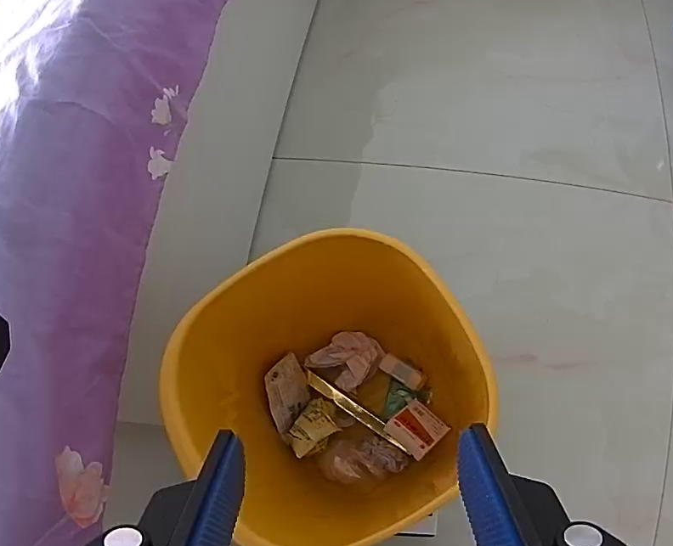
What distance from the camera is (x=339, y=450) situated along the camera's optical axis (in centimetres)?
50.4

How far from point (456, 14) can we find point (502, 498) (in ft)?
3.17

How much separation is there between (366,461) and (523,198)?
460 millimetres

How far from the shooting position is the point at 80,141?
354 mm

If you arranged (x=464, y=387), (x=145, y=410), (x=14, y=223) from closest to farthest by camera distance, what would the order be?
(x=14, y=223) → (x=464, y=387) → (x=145, y=410)

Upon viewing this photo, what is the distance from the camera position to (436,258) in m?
0.74

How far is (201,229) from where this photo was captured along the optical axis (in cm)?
64.4

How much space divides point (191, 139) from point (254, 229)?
231mm

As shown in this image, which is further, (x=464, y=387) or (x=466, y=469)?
(x=464, y=387)

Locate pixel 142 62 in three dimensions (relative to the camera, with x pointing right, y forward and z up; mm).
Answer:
(-165, 399, 181)

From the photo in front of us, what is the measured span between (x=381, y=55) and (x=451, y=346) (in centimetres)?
64.3

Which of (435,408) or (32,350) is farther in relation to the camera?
(435,408)

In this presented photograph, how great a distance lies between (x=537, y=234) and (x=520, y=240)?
28 mm

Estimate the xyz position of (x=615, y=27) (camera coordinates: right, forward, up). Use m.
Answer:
(0.519, 0.810, 0.475)

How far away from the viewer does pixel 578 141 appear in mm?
753

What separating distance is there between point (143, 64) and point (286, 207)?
0.42 m

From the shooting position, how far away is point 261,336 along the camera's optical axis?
465 millimetres

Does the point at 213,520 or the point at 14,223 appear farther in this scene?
the point at 14,223

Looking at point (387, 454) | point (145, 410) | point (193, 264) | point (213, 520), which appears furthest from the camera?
point (193, 264)

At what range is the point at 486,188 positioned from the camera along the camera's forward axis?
757mm

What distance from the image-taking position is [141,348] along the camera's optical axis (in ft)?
1.77

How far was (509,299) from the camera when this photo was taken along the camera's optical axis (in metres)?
0.70

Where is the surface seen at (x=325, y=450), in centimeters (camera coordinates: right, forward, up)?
(-1.2, 51.0, -18.0)
